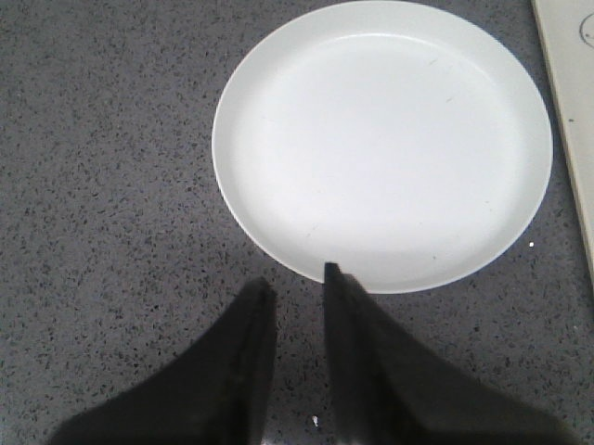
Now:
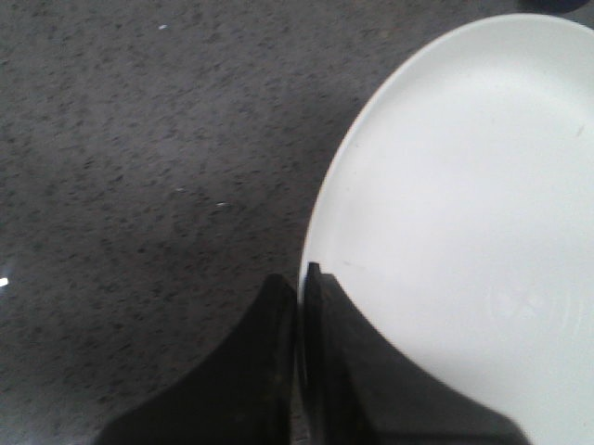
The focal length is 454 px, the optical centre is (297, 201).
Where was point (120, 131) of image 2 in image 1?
[182, 23]
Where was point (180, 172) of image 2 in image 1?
[226, 41]
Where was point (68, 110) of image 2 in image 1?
[148, 18]
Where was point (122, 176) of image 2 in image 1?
[185, 51]
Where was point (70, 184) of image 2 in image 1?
[152, 62]
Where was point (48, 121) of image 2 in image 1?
[136, 28]
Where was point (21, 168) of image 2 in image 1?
[122, 58]
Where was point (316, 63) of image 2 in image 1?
out of view
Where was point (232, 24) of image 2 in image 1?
out of view
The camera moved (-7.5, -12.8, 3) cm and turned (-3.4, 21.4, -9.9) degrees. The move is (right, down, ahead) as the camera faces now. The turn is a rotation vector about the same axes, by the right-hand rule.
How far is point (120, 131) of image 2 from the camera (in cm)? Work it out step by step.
Match in image 1: (182, 23)
Lens distortion: small
Without the rotation = (182, 23) rotated by (3.4, -21.4, 9.9) degrees = (11, -82)
Disparity in y = -82 − 131 = -213 px
Pixels from centre = -82 − 201 = -283 px
Depth = (focal length × move down − pixels from centre × move ahead) / disparity = (454 × (-12.8) − (-283) × 3) / (-213) = (-5811.2 − (-849)) / (-213) = -4962.2 / (-213) = 23.3 cm
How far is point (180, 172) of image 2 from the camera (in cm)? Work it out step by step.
Match in image 1: (226, 41)
Lens distortion: small
Without the rotation = (226, 41) rotated by (3.4, -21.4, 9.9) degrees = (66, -41)
Disparity in y = -41 − 172 = -213 px
Pixels from centre = -41 − 201 = -242 px
Depth = (focal length × move down − pixels from centre × move ahead) / disparity = (454 × (-12.8) − (-242) × 3) / (-213) = (-5811.2 − (-726)) / (-213) = -5085.2 / (-213) = 23.9 cm
